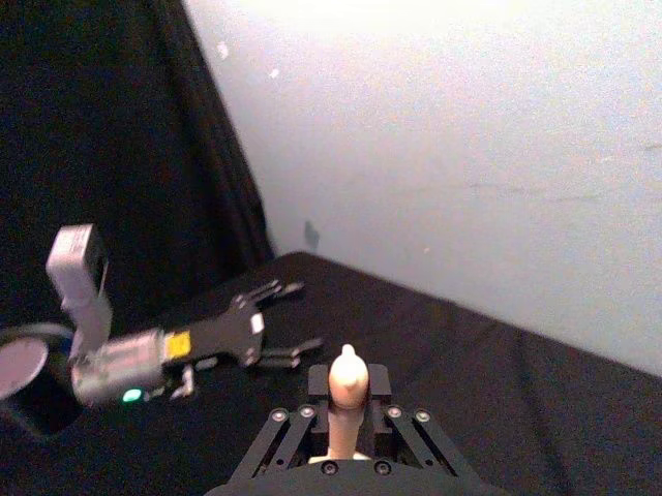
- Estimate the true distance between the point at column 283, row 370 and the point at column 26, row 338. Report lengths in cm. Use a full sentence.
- The point at column 283, row 370 and the point at column 26, row 338 are 24.5 centimeters apart.
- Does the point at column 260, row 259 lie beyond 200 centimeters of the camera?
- No.
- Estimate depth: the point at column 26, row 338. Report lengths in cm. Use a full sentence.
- The camera sees the point at column 26, row 338 at a depth of 38.0 centimeters.
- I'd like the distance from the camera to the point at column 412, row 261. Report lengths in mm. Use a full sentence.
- The depth of the point at column 412, row 261 is 624 millimeters.
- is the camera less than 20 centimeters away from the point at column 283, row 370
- No.
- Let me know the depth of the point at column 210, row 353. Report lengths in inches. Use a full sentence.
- In this image, the depth of the point at column 210, row 353 is roughly 14.9 inches.
